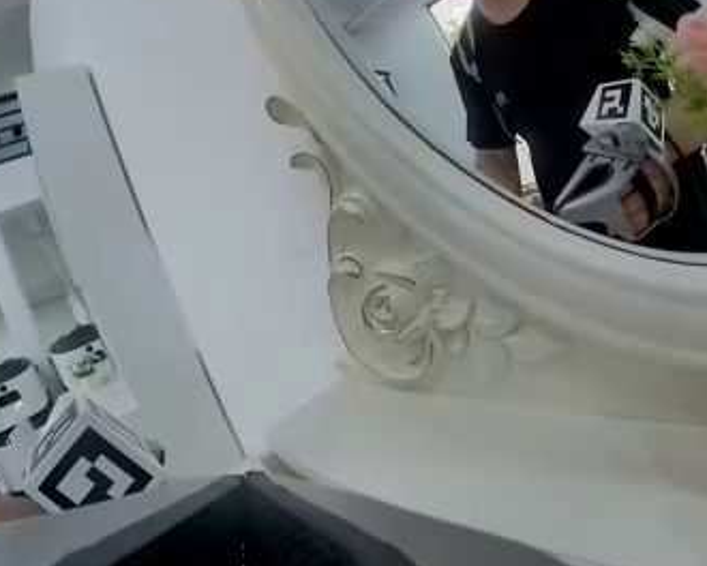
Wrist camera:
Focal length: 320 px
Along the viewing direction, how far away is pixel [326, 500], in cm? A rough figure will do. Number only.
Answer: 8
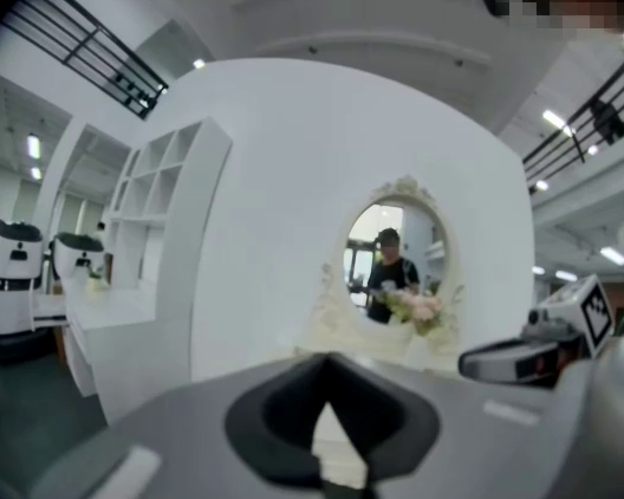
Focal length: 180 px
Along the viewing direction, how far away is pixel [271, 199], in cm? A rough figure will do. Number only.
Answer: 91
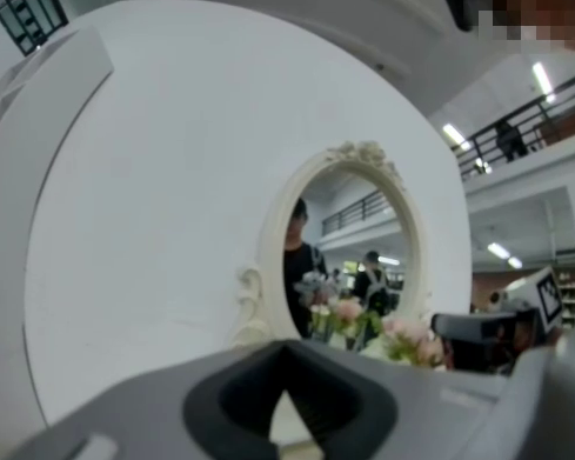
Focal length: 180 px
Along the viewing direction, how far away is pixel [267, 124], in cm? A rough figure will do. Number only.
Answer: 49
